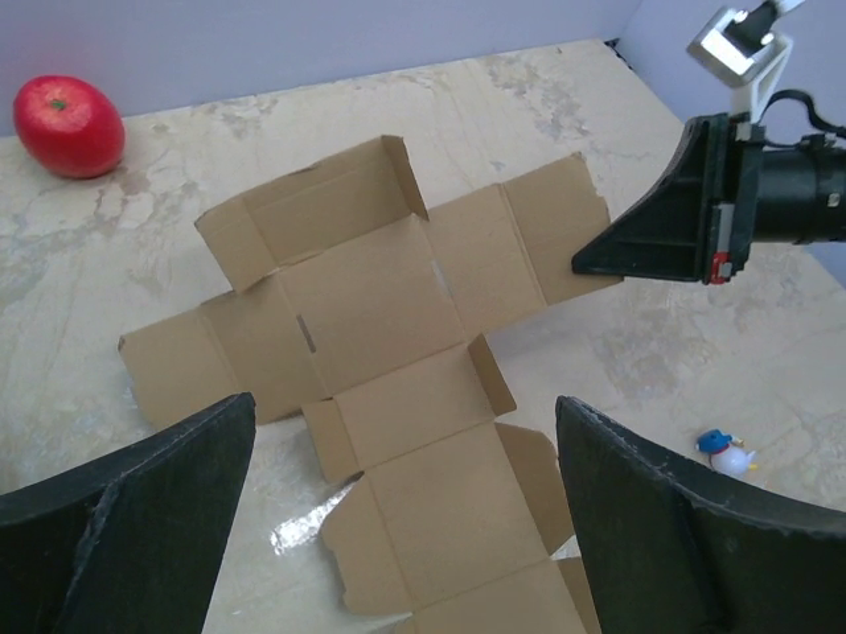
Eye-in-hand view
From the fingertips, the distance to the box at 357,283 comes to 22.6 centimetres.
With respect to the gripper tips, the lateral displacement of the red apple at 69,124 is 27.5 centimetres left.
Depth-wise, along the approach, the red apple at 69,124 lies in front of the fingers by 30.4 centimetres.
